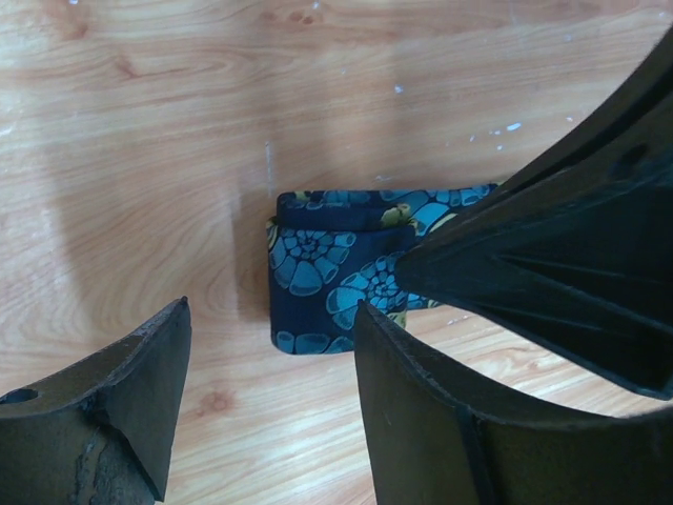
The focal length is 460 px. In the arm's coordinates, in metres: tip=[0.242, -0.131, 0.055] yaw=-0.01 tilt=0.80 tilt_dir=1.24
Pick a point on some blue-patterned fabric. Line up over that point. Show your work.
Blue-patterned fabric: at (341, 231)
Spot straight below the gripper: (236, 282)
Error right in the picture ≈ 0.027 m
Error up in the picture ≈ 0.024 m
Picture right, in the arm's axes = (cos(yaw), sin(yaw)) = (cos(-0.01), sin(-0.01)) = (1.000, -0.010)
Picture up, in the arm's axes = (-sin(yaw), cos(yaw)) = (0.010, 1.000)
Move = error right * picture right + error up * picture up = 0.027 * (1.000, -0.010) + 0.024 * (0.010, 1.000) = (0.027, 0.024) m
Target = tip + move = (0.242, -0.131) + (0.027, 0.024) = (0.269, -0.107) m
Length of the move = sqrt(0.027^2 + 0.024^2) = 0.036 m
Lined up before the move (within 0.02 m)? 0.036 >= 0.02, so no
